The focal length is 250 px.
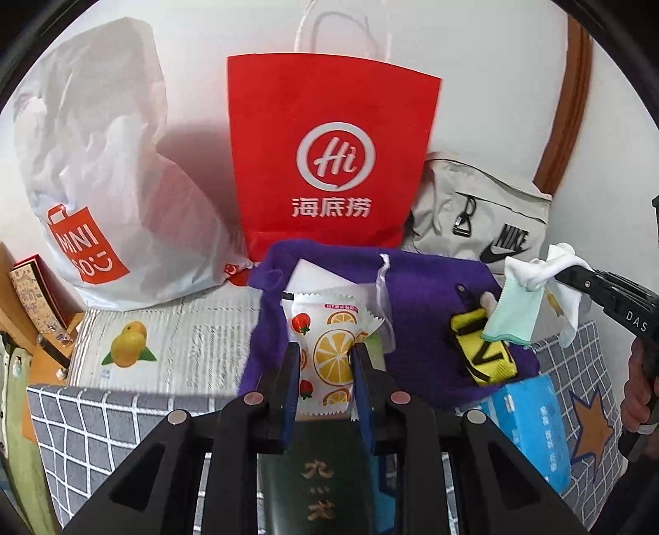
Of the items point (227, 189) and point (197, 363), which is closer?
point (197, 363)

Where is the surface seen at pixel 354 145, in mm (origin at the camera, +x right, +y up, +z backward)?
(32, 152, -242)

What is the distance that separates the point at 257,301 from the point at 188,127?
274 mm

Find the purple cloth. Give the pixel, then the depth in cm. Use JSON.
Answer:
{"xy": [420, 296], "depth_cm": 33.2}

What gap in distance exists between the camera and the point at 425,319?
0.31 metres

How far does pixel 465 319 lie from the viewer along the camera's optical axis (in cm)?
28.1

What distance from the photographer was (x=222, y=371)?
241 millimetres

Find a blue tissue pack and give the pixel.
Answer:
[536, 420]

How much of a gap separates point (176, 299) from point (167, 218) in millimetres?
130

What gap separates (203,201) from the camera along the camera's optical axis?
259mm

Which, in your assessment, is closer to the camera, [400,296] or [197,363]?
[197,363]

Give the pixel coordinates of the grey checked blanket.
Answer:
(103, 420)

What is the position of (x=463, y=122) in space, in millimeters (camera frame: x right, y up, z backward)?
(257, 307, -347)

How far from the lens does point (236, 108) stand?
0.632 ft

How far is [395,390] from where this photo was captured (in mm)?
84

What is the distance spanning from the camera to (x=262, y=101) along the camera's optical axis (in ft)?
0.63

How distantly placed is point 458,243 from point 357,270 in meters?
0.16

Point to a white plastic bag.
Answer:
(103,185)

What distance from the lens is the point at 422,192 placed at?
0.35 metres

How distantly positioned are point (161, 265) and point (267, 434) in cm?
22.8

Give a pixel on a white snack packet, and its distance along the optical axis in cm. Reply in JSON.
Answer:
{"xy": [328, 350], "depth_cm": 11.1}

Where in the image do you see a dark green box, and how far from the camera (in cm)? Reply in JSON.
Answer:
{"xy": [317, 482], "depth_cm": 13.3}

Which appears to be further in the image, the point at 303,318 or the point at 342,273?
the point at 342,273
